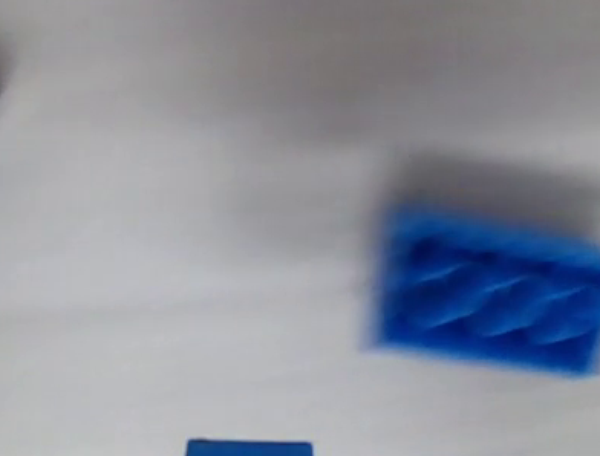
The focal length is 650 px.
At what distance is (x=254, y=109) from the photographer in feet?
0.516

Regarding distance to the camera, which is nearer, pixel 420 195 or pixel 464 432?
pixel 420 195

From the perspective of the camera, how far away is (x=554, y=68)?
15.1 centimetres

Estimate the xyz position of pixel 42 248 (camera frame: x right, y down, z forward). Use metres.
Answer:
(-0.072, 0.006, 0.171)

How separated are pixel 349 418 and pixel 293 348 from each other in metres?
0.029

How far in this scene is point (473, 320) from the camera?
0.485ft

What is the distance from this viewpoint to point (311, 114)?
0.157 metres

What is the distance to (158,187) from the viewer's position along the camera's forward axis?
0.539 ft

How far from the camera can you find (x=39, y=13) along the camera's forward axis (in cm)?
15.1

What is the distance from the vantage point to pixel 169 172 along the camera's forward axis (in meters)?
0.163

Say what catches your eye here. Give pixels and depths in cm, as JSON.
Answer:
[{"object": "flat blue brick", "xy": [499, 293], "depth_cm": 14.6}]

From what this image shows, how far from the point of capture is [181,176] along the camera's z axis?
0.535 ft

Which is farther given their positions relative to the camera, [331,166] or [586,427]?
[586,427]

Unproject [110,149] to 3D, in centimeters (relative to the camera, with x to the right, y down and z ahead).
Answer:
(-4.9, -2.1, 16.2)

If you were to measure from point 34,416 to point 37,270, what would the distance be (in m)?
0.052

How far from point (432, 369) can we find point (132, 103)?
10.9 cm

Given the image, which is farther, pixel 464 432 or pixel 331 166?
pixel 464 432

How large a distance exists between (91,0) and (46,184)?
0.051 metres
